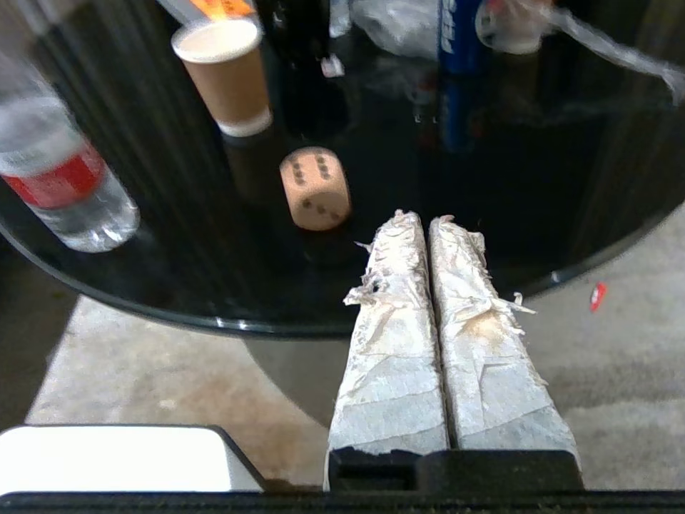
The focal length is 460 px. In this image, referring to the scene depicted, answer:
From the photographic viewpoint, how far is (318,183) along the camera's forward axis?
0.377 m

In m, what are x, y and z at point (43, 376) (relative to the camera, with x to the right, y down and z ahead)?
(-0.535, 0.215, 0.867)

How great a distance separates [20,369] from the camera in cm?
88.5

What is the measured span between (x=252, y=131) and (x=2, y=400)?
2.340 feet

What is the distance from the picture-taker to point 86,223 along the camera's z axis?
40.0 centimetres

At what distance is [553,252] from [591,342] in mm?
482

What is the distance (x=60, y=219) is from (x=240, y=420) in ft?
1.558

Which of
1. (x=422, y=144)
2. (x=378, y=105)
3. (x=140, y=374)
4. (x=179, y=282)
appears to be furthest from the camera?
(x=140, y=374)

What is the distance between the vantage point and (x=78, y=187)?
377 millimetres

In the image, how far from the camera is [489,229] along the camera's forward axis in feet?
1.263

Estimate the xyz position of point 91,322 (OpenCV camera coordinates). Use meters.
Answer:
(-0.483, 0.127, 0.929)

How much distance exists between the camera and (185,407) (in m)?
0.788

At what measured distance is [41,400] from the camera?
2.752 ft

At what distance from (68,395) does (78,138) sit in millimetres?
637

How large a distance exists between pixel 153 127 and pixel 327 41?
0.230 m

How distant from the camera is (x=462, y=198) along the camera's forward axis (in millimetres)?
413

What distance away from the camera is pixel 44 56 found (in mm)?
690

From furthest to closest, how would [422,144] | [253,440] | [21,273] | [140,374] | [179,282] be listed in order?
[21,273], [140,374], [253,440], [422,144], [179,282]

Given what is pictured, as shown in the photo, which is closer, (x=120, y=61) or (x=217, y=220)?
(x=217, y=220)

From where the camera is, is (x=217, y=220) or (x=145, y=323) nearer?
(x=217, y=220)

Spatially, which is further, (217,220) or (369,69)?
(369,69)

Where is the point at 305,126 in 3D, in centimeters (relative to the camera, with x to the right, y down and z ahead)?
(-3.9, -14.3, 51.0)

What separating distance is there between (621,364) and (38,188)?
80.5 centimetres
